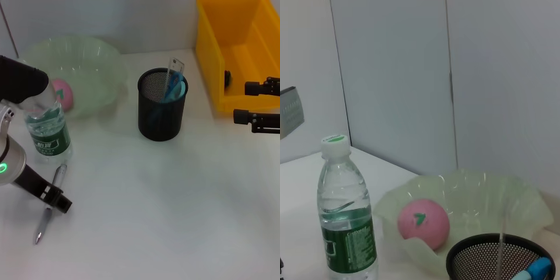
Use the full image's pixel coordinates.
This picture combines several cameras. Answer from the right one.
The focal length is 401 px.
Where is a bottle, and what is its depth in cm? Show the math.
Position in the image: (346, 230)
Opposite edges: (318, 213), (371, 206)
Size in pixels = √((371 - 318)² + (213 - 206)²) = 53 px
Actual size ≈ 5.8 cm
Depth = focal length · actual size / size in pixels = 401 · 5.8 / 53 = 43.9 cm
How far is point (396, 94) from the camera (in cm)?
76.3
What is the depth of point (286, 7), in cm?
85.6
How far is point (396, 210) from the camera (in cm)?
55.1
